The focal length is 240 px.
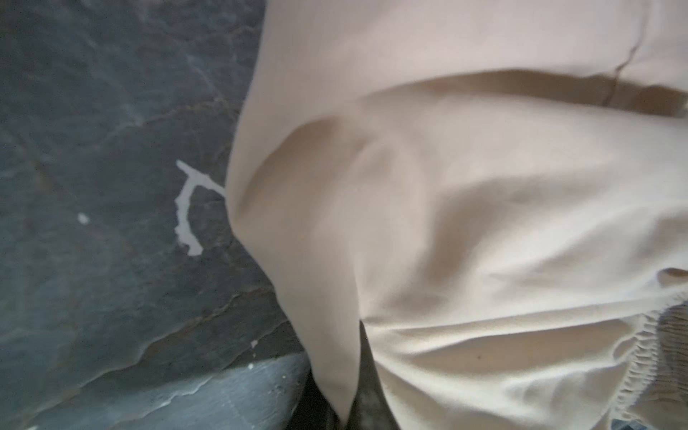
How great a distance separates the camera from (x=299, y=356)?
0.315ft

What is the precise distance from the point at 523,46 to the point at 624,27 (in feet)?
0.102

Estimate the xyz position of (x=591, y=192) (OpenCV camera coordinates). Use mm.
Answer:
(77, -4, 74)

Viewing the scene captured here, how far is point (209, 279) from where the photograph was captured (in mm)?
74

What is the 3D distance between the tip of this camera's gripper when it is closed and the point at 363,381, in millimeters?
27

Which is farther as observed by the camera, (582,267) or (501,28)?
(582,267)

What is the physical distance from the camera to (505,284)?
0.082 m

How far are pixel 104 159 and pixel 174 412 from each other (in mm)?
82

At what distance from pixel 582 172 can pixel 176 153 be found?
0.115m

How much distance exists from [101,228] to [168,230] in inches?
0.55

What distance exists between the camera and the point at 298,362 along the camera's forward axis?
3.81 inches

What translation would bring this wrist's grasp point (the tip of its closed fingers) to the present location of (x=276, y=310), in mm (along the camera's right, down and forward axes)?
(-23, -16, -8)

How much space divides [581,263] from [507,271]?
0.030m

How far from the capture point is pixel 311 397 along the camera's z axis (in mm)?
64

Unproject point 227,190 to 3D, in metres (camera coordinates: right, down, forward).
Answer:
(-0.033, -0.004, 0.068)

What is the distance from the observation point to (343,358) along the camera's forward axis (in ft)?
0.236

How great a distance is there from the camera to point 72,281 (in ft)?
0.203

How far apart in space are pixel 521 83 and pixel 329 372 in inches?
3.53

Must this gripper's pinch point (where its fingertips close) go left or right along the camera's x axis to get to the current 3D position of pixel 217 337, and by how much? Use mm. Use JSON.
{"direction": "left", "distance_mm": 42}

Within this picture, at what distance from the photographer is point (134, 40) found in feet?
0.172

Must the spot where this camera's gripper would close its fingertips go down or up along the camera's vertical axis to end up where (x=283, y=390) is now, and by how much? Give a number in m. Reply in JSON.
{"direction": "down", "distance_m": 0.020}

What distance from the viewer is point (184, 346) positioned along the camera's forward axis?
0.078m

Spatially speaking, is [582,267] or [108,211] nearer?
[108,211]

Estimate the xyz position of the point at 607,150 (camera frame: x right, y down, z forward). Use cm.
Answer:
(7.8, -1.5, 7.1)
